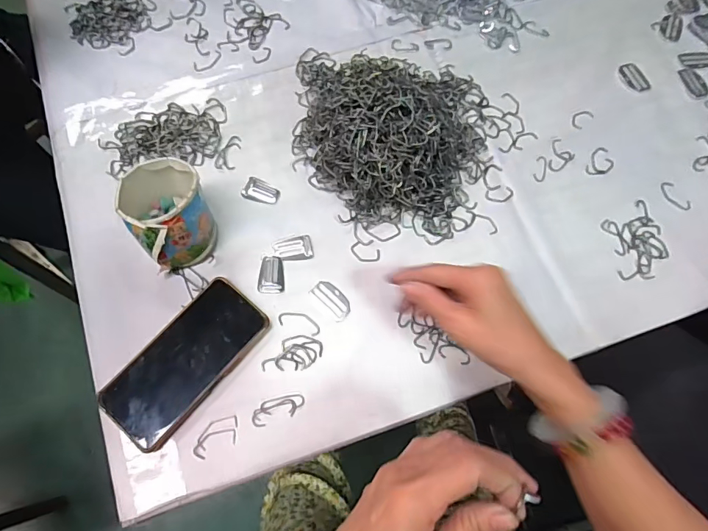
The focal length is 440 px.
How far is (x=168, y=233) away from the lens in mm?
414

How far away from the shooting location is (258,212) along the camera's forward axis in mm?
489

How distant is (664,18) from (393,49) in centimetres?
36.9

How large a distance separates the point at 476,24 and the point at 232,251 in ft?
1.462

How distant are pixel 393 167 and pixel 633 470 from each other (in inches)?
12.75

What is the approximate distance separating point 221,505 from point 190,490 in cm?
84.5

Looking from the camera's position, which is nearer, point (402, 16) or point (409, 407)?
point (409, 407)

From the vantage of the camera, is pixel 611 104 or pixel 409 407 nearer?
pixel 409 407

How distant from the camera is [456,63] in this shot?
575 millimetres

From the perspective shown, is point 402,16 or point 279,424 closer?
point 279,424

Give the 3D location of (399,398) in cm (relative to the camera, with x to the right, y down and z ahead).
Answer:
(4.4, 13.2, 43.8)

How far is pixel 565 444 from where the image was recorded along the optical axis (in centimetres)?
31.2

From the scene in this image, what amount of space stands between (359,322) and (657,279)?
1.062 ft

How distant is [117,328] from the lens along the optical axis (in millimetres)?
447

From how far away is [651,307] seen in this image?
48.0 cm

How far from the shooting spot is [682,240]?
19.88 inches

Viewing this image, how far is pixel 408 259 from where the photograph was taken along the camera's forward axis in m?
0.488

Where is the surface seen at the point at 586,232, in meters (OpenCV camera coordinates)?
(0.261, -0.037, 0.509)

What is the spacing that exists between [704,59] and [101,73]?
778mm

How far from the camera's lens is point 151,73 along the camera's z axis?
546mm

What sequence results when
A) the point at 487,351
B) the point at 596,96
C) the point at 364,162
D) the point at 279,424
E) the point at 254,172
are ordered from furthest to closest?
the point at 596,96 > the point at 254,172 > the point at 364,162 > the point at 279,424 > the point at 487,351

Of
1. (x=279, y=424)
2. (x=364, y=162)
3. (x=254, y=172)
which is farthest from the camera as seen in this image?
(x=254, y=172)

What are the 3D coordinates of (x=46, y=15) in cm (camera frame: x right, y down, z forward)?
(-41.7, -34.0, 56.6)
